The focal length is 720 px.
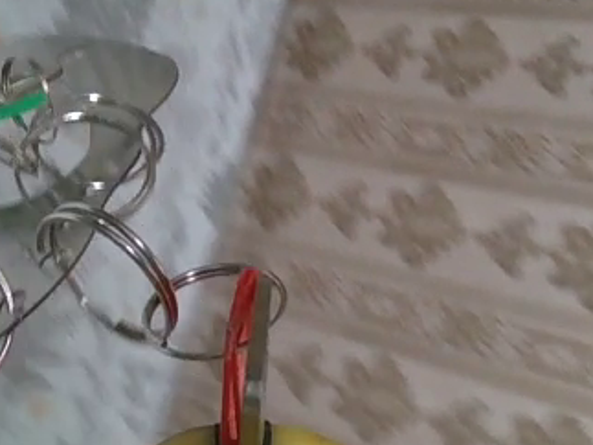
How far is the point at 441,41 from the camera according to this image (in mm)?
609

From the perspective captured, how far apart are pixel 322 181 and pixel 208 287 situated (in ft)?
0.45

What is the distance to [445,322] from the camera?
563mm

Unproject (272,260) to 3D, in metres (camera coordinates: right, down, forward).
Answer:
(-0.022, 0.033, 0.637)

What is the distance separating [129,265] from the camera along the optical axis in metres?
0.53

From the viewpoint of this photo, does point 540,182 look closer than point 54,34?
No

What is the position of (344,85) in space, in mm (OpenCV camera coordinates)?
(41, -122, 641)

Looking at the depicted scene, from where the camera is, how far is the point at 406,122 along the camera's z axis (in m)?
0.61

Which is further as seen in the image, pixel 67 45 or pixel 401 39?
pixel 401 39

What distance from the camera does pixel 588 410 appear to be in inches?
20.15

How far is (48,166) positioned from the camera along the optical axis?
43.5 centimetres

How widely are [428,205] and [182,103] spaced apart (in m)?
0.21

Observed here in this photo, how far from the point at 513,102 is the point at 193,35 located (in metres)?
0.25

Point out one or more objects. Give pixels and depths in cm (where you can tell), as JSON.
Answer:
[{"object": "red-headed key", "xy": [237, 352], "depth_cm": 9.0}, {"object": "wall", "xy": [560, 68], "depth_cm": 56.3}, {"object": "keyring", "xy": [11, 302]}]

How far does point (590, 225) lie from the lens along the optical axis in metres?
0.53

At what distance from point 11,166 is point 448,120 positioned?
34.7 cm

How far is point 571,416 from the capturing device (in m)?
0.52

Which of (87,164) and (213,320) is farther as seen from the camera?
(213,320)
